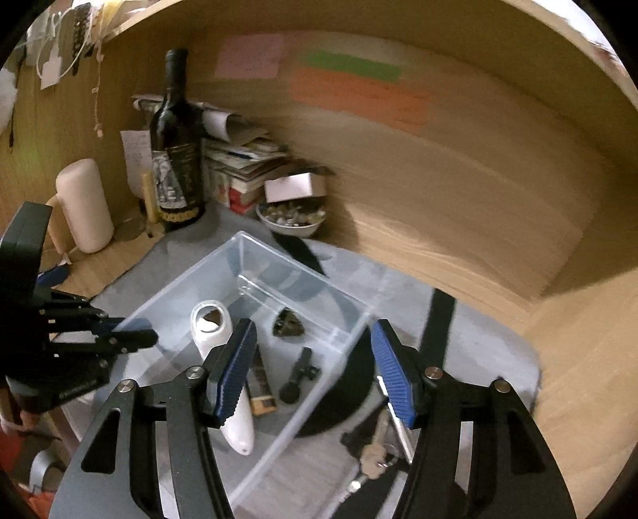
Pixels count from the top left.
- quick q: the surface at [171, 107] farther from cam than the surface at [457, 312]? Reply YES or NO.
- NO
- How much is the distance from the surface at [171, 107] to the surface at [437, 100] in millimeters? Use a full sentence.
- The surface at [437, 100] lies at a distance from the surface at [171, 107] of about 338 mm.
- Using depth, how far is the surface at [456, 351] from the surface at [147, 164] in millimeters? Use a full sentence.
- In the real scene, the surface at [456, 351] and the surface at [147, 164] are separated by 560 mm, point to point.
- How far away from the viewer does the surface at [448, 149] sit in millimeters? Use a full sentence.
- Along the camera's viewing axis, the surface at [448, 149] is 271 mm out.
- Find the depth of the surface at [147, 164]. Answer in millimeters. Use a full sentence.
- The range from the camera to the surface at [147, 164] is 331 mm.
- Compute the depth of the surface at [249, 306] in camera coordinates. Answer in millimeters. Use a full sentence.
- From where the picture was taken, the surface at [249, 306] is about 281 mm away.
